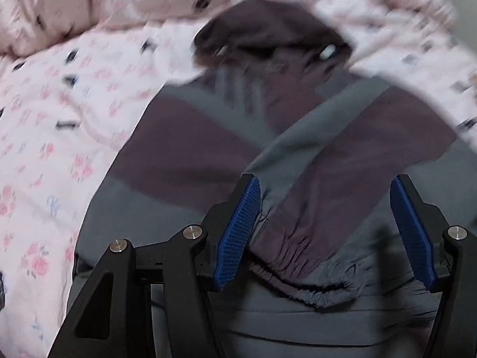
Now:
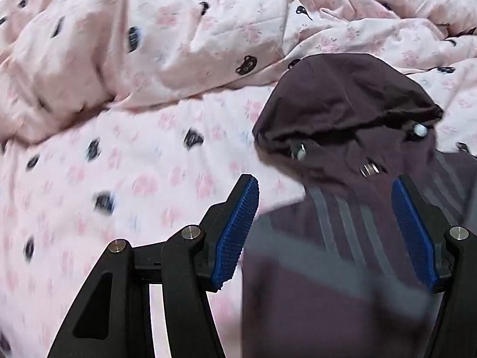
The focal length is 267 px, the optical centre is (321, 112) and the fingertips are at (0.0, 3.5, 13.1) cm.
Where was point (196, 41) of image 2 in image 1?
out of view
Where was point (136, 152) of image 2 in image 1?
[104, 55]
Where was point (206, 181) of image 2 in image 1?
[148, 69]
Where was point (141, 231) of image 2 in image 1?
[90, 96]
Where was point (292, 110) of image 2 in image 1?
[225, 28]
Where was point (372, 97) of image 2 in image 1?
[292, 30]
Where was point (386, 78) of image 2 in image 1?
[307, 19]
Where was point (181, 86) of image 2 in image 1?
[149, 11]
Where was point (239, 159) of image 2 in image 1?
[178, 61]
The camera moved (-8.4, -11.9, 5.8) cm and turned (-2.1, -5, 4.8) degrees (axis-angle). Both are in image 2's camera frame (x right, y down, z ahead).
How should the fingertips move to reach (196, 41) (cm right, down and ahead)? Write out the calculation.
In image 1: out of view, so can't triangulate
Estimated depth ≈ 29.5 cm
Right of the camera ≈ -15.4 cm
Down from the camera ≈ -8.7 cm
Offset = (right, down, depth) − fingertips = (-15.4, -8.7, 29.5) − (0.0, 3.5, 13.1) = (-15.4, -12.2, 16.4) cm
Between the fingers? no
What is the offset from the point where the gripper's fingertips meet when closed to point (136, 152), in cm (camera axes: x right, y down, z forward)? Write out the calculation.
In image 1: (104, 55)
Lens distortion: too large to triangulate
Estimated depth ≈ 26.6 cm
Right of the camera ≈ -22.5 cm
Down from the camera ≈ 4.9 cm
Offset = (right, down, depth) − fingertips = (-22.5, 4.9, 26.6) − (0.0, 3.5, 13.1) = (-22.5, 1.4, 13.5) cm
Between the fingers? no
